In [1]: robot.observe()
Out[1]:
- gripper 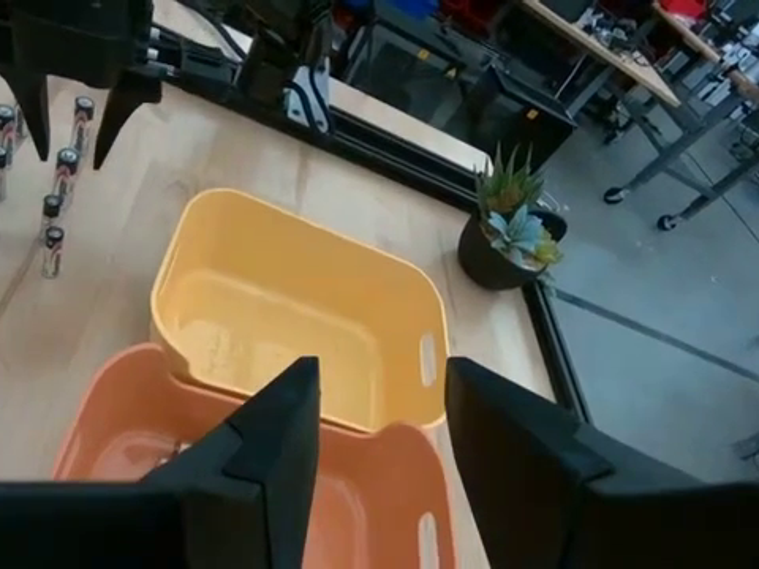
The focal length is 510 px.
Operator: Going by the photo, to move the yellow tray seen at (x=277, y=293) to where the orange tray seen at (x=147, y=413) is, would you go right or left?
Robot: left
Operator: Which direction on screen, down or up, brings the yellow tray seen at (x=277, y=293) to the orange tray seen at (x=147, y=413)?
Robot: down
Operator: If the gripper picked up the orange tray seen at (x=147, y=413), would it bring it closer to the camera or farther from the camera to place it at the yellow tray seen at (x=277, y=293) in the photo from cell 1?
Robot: farther
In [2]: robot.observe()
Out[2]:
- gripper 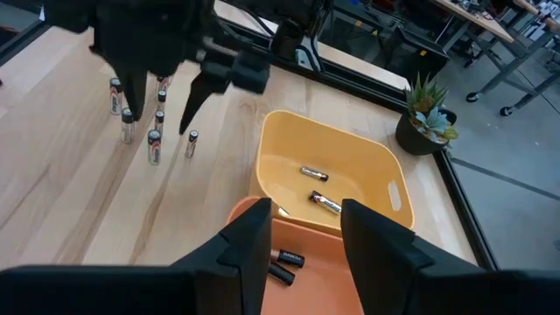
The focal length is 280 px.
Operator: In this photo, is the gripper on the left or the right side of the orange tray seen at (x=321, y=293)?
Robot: left
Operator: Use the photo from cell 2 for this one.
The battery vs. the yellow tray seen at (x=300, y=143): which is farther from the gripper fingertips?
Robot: the yellow tray
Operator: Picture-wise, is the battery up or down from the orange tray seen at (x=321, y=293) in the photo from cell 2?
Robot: up
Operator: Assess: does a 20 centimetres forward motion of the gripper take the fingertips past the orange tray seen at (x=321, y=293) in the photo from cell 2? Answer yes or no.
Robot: yes
